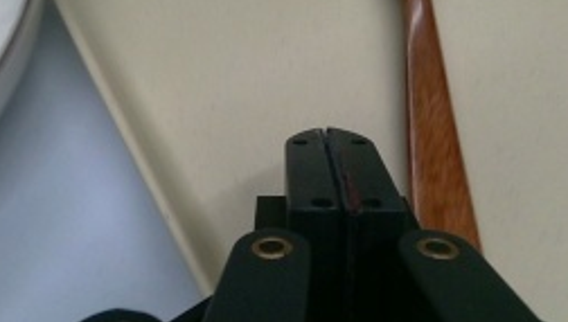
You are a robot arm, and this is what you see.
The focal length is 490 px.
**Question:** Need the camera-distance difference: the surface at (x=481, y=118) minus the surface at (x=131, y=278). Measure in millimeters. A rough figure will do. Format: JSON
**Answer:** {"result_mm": 31}

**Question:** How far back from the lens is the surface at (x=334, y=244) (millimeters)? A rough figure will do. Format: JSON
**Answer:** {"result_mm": 83}

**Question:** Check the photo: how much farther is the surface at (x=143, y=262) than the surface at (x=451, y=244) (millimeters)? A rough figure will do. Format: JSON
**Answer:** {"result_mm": 79}

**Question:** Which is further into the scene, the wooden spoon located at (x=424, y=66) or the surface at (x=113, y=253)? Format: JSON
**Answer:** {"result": "wooden spoon located at (x=424, y=66)"}

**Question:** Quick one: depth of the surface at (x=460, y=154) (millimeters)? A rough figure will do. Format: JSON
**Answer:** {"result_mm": 169}

